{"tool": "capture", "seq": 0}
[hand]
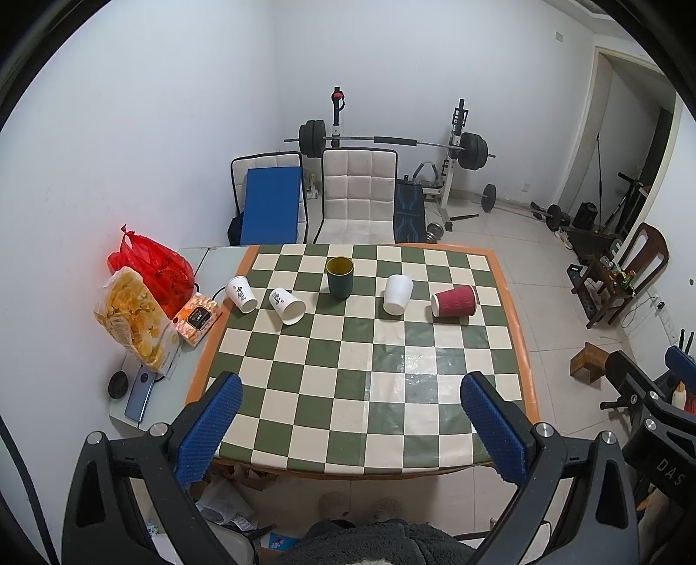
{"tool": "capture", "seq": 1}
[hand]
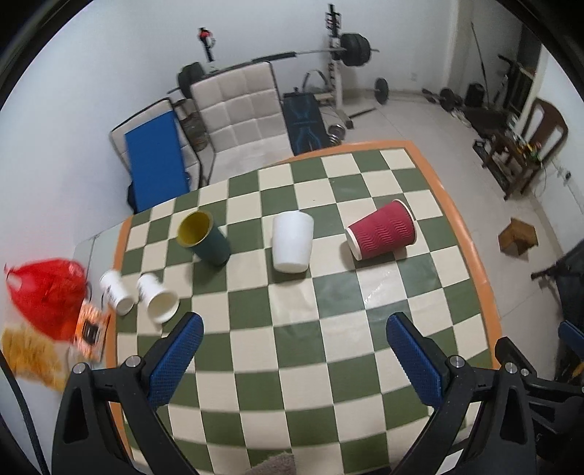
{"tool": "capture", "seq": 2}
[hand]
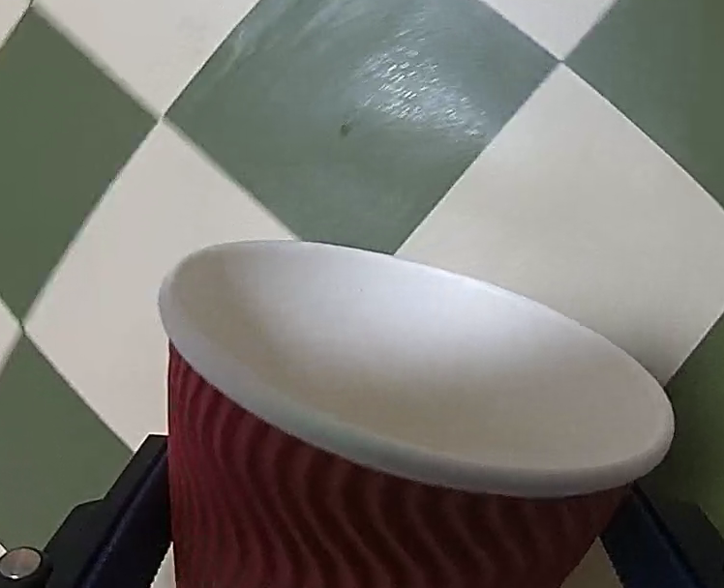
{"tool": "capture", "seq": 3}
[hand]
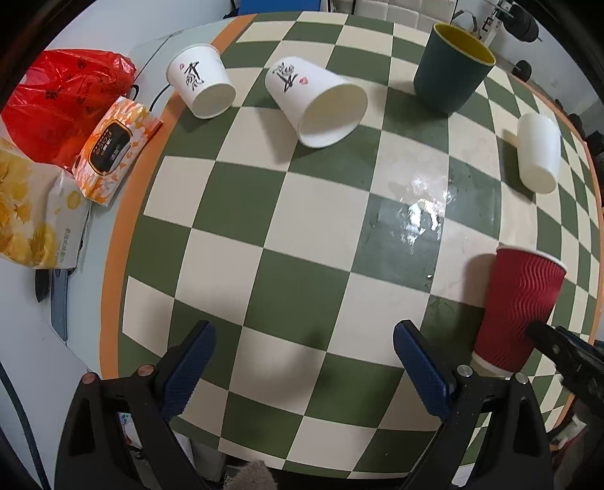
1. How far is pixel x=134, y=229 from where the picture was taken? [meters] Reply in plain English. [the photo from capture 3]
0.2 m, roughly.
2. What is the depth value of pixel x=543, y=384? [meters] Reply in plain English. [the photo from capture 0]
It's roughly 1.3 m from the lens.
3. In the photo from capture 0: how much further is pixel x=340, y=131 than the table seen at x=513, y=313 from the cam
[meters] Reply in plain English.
It's 1.4 m deeper.
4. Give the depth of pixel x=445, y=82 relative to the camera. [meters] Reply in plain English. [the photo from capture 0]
The camera is 1.6 m from pixel x=445, y=82.
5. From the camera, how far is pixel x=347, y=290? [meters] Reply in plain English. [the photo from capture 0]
Around 0.7 m.
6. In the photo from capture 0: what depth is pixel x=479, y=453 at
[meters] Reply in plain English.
0.5 m, roughly.
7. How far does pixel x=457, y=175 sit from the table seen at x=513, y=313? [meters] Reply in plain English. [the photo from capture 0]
Close to 2.2 m.
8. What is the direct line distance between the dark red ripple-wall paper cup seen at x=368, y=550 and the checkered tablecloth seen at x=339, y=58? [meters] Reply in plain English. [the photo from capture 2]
Around 0.1 m.
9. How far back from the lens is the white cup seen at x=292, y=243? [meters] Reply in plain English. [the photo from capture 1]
It's roughly 0.4 m from the lens.
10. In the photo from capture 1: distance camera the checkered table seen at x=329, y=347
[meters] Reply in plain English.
Estimated at 0.3 m.
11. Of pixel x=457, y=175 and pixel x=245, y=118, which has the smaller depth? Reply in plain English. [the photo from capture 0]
Going with pixel x=245, y=118.
